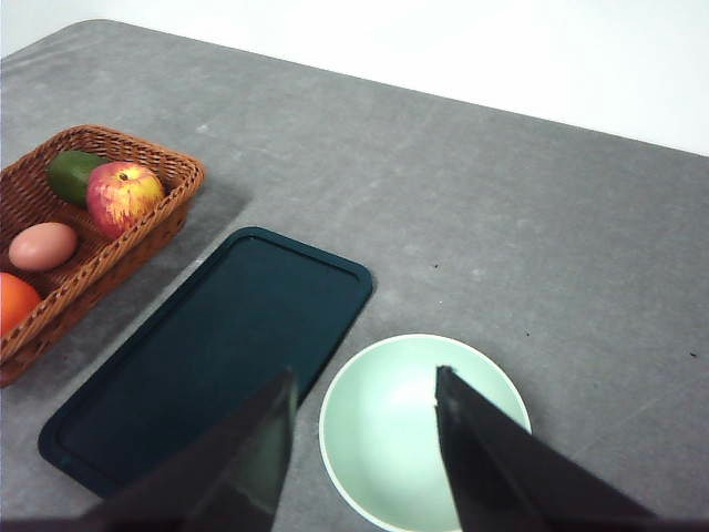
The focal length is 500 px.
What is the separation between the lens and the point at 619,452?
0.365 m

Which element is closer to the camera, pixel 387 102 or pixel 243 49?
pixel 387 102

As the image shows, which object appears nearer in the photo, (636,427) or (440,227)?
(636,427)

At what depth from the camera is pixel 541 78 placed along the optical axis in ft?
2.014

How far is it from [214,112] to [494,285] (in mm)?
451

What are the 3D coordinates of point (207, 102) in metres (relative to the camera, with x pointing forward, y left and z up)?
(0.700, 0.218, 0.225)

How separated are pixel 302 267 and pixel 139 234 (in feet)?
0.487

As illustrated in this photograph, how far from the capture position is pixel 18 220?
513 millimetres

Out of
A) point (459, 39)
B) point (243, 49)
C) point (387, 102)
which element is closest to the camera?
point (459, 39)

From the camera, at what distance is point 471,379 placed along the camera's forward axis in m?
0.371

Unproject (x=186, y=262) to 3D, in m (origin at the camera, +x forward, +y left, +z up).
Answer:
(0.498, 0.176, 0.002)

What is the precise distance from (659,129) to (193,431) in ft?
1.941

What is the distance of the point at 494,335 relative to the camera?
435 mm

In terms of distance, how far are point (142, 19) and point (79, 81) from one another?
0.186m

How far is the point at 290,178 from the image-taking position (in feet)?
1.914

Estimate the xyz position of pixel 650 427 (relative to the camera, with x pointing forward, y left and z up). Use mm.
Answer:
(377, -214, -122)

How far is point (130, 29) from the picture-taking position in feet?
2.836

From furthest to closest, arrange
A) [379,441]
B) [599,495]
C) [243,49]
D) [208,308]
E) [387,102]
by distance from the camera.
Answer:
[243,49] > [387,102] > [208,308] > [379,441] > [599,495]

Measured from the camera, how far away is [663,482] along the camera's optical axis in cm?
35.0

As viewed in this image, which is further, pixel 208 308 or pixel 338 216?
pixel 338 216

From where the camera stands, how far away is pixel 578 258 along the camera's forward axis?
489mm

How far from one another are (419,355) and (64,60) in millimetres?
773

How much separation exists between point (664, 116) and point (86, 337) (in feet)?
2.124
